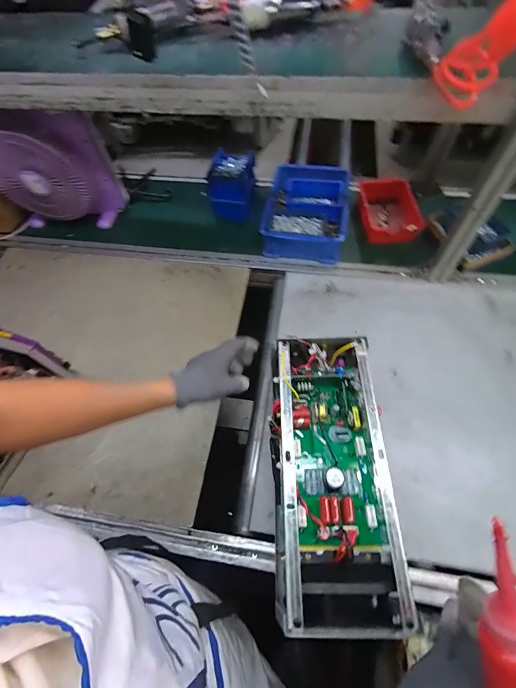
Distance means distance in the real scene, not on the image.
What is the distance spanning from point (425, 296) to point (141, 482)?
2.469ft

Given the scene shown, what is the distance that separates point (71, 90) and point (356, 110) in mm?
510

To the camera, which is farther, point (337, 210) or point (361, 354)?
point (337, 210)

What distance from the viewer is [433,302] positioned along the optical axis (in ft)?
2.596

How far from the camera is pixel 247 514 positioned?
0.591 metres

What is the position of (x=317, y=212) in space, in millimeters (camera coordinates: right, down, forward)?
(160, -351, 875)

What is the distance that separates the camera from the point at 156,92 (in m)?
0.577

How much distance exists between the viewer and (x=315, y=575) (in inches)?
14.14

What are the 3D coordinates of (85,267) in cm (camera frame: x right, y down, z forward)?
(-46.4, -20.5, 88.3)

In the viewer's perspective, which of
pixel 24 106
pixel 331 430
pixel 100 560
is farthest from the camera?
pixel 24 106

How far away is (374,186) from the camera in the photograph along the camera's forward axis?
0.941m

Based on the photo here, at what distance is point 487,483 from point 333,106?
70.9 centimetres

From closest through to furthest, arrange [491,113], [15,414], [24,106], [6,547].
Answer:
[6,547], [15,414], [491,113], [24,106]

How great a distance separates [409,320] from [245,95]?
56.9cm

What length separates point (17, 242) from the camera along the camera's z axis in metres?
0.951

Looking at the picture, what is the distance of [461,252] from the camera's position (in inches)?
28.67

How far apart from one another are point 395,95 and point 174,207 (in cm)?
69.0

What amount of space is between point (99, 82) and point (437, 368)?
0.845m

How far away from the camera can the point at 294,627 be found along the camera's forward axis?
0.316 metres

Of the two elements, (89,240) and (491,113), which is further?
(89,240)

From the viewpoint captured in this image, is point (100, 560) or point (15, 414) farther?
point (15, 414)

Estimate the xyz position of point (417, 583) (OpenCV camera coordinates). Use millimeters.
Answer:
(252, 379, 518)

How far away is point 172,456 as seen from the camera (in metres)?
0.635
